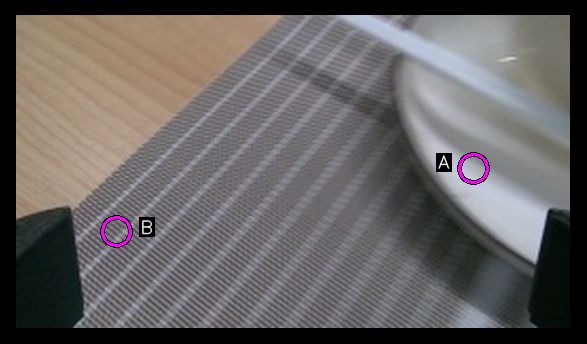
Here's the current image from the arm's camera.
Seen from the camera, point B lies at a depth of 19 cm.
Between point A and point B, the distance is 16 cm.
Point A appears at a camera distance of 21 cm.
